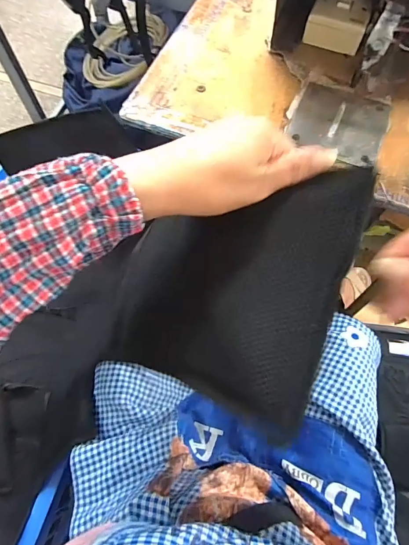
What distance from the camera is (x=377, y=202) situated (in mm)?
447

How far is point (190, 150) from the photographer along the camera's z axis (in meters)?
0.219

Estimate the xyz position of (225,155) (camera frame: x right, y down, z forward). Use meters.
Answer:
(0.014, -0.075, 0.222)

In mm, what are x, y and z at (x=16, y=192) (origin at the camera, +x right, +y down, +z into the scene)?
(-108, -46, 198)

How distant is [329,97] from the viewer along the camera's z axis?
511 mm

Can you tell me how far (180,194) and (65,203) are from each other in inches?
2.71

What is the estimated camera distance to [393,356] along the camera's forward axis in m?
1.087

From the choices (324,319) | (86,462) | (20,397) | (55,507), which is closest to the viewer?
(324,319)

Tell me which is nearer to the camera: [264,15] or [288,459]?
[288,459]

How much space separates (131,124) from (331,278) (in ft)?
1.315

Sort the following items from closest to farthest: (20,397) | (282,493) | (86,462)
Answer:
1. (282,493)
2. (86,462)
3. (20,397)

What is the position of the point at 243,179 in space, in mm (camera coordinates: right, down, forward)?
(26, -62, 231)

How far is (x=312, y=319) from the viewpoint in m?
0.221

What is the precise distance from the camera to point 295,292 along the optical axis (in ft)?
0.764

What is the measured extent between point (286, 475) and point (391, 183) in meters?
0.417

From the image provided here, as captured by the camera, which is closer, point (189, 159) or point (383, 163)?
point (189, 159)

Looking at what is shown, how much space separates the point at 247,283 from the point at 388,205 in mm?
295

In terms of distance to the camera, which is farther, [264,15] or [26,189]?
[264,15]

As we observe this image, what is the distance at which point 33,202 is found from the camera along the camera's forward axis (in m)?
0.198

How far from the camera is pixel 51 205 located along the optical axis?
0.200 m

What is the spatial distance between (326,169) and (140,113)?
338 millimetres

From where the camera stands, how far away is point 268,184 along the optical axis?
0.791ft

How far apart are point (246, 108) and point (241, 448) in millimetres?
513
